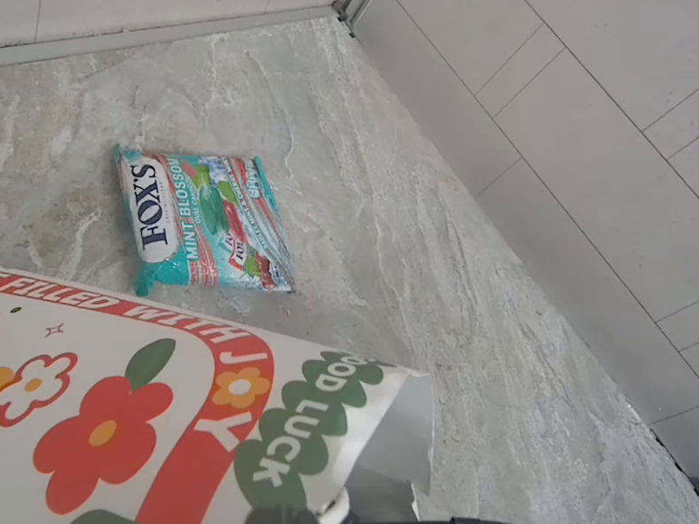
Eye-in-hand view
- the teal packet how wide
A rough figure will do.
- ~14 centimeters
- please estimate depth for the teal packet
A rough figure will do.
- ~54 centimeters
